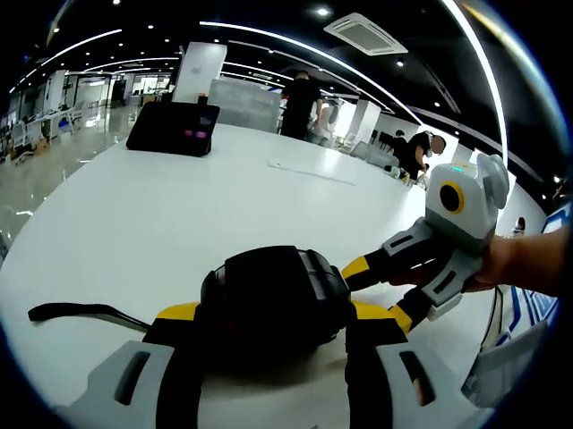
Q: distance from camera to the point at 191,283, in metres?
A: Maybe 0.148 metres.
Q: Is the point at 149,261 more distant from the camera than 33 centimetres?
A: no
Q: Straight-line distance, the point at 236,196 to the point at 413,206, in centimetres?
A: Straight line: 73.7 centimetres.
